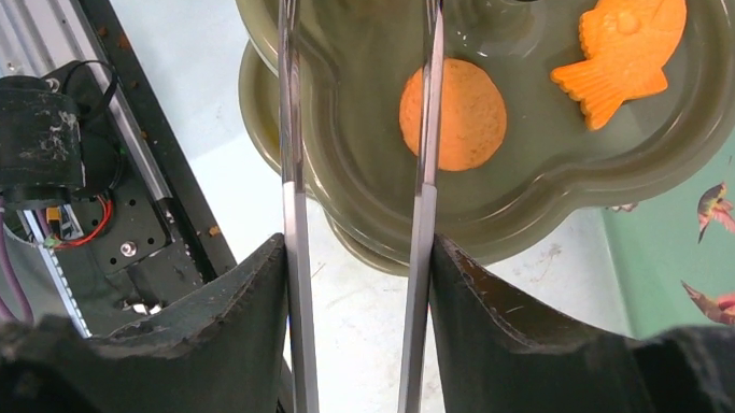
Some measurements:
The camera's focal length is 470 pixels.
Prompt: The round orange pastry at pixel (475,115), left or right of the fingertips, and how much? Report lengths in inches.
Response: From here, 1.8 in to the right.

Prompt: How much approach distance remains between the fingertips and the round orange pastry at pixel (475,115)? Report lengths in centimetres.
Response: Approximately 5.2 cm.

